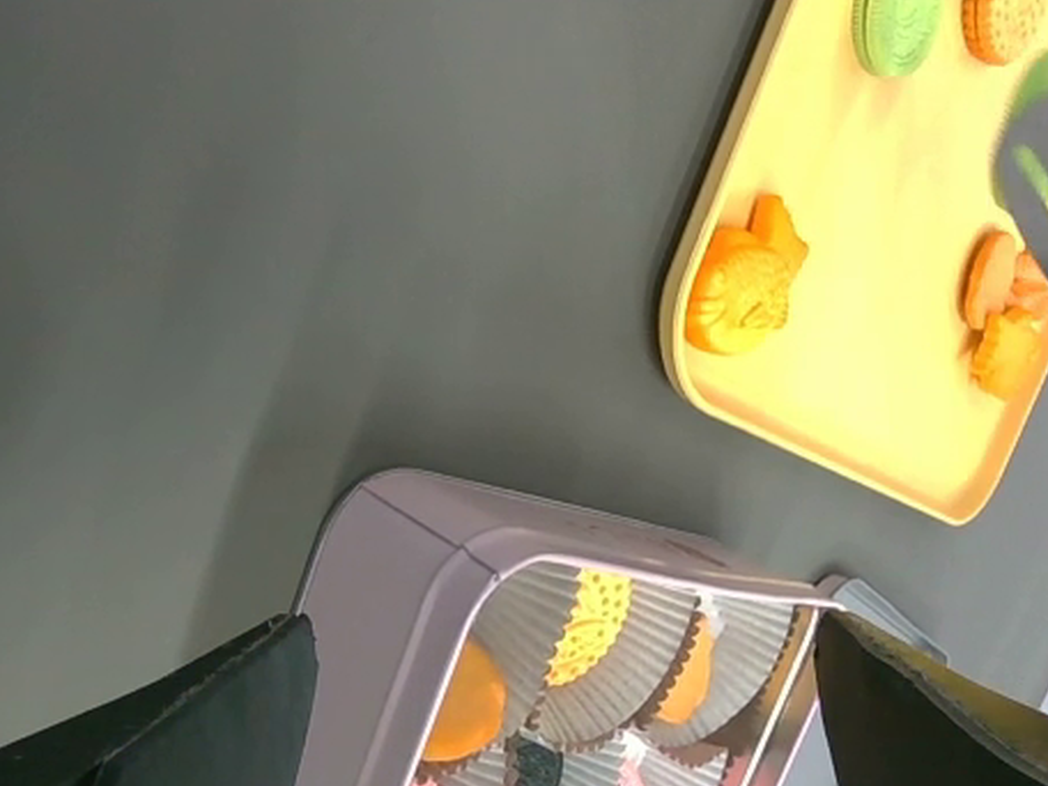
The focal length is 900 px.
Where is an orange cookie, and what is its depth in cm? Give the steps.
Location: (991, 265)
Opposite edges: (977, 330), (1001, 232)
Size in pixels = √((1001 − 977)² + (330 − 232)²) = 101 px
Real size ≈ 4.3 cm
Depth = focal length × real size / size in pixels = 900 × 4.3 / 101 = 38.3 cm
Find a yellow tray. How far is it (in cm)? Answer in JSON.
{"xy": [862, 389], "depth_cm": 37.3}
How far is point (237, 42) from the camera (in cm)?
16.9
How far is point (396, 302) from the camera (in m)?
0.213
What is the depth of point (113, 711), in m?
0.101
